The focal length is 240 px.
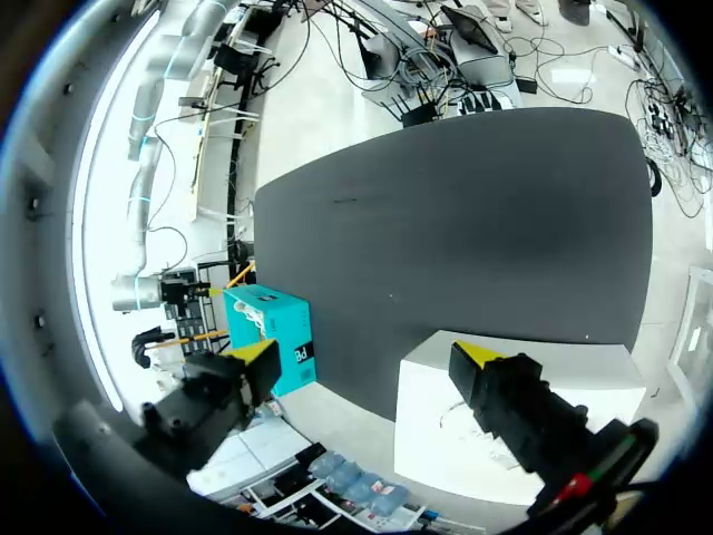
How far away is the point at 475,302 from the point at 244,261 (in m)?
2.758

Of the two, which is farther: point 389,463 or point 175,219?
point 175,219

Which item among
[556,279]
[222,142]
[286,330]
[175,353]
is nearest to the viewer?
[556,279]

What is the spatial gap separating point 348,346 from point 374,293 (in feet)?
0.596

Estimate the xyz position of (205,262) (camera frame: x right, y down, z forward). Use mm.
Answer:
(-2157, 6, 2719)

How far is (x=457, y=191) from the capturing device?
1.221 feet

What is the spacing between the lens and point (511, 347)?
0.300m

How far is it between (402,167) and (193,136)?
11.507 ft

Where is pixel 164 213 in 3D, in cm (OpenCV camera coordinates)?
(-257.1, -63.2, 219.3)

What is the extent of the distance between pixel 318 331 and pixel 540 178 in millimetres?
663

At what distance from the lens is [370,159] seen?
48.6cm

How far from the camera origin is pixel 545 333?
0.936 ft

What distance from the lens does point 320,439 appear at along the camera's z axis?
2262 millimetres

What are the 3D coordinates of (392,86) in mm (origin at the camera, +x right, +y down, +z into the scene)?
(152, -866, 913)

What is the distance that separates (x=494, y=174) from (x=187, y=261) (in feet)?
11.027

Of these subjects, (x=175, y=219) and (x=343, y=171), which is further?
(x=175, y=219)

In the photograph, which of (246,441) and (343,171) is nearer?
(343,171)

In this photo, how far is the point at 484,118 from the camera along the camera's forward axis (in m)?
0.314

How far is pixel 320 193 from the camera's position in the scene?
60.6 centimetres

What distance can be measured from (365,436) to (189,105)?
171.29 inches

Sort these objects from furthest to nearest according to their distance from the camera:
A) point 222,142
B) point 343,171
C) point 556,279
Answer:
point 222,142 > point 343,171 > point 556,279

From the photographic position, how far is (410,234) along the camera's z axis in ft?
1.454

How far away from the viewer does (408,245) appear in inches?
17.65
